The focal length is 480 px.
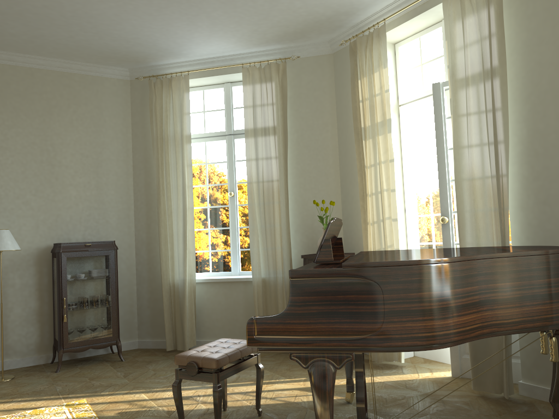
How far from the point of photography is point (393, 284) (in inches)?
95.3

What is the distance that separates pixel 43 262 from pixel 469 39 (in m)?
5.08

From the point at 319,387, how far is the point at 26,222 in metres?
4.52

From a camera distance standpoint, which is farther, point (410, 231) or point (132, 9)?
point (410, 231)

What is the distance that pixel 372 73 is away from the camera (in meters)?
4.98

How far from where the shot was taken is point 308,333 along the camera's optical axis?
2.49 metres

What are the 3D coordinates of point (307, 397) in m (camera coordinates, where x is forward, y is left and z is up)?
(3.98, -0.23, -1.55)

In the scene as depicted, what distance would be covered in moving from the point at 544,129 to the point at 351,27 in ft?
8.20

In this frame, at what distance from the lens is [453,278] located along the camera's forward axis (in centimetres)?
249

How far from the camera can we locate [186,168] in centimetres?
591

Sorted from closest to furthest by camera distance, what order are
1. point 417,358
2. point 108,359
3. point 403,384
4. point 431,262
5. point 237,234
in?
point 431,262 < point 403,384 < point 417,358 < point 108,359 < point 237,234

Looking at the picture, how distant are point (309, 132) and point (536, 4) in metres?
2.74

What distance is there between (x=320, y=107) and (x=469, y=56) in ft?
6.90

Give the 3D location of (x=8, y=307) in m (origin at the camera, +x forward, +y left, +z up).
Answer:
(5.46, 3.06, -1.11)

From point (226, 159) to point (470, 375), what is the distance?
382 centimetres

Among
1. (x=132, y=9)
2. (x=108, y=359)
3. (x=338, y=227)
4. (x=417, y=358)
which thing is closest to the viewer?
(x=338, y=227)

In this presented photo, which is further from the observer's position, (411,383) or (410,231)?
(410,231)

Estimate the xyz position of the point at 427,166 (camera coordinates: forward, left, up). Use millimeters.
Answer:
(4986, -1527, 447)

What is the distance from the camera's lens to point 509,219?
3.74 m

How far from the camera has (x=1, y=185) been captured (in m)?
5.52

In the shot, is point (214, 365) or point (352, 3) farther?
point (352, 3)

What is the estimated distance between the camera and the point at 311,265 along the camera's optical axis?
284cm

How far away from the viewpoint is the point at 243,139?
20.8ft
